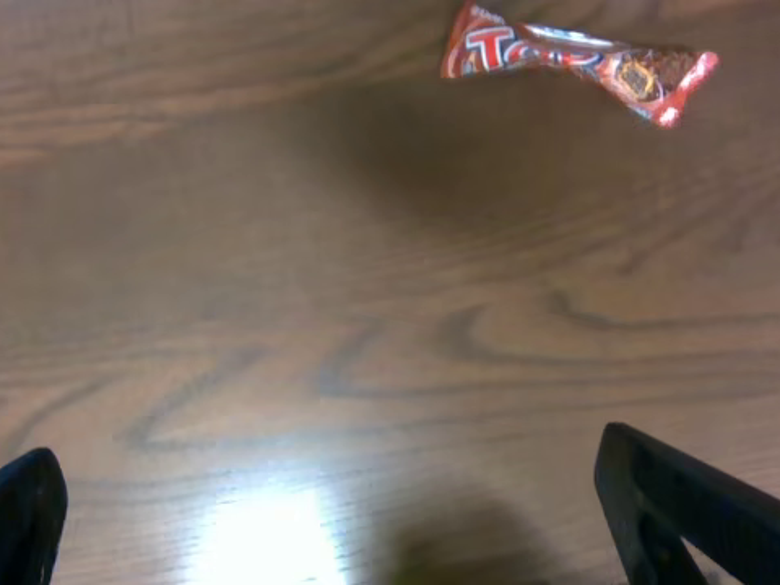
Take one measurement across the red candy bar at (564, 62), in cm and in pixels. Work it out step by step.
Real span: about 16.9 cm
Edges: (450, 37), (693, 90)
Span in the image = sqrt((693 - 450)^2 + (90 - 37)^2) = 249 px
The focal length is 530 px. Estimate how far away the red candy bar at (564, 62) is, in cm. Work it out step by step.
Distance = focal length * real span / span in the image = 530 * 16.9 / 249 = 36.0 cm
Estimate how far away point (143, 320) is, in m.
0.383
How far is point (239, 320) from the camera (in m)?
0.379
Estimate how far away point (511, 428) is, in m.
0.355
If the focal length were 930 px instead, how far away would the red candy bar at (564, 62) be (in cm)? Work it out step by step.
Distance = focal length * real span / span in the image = 930 * 16.9 / 249 = 63.1 cm
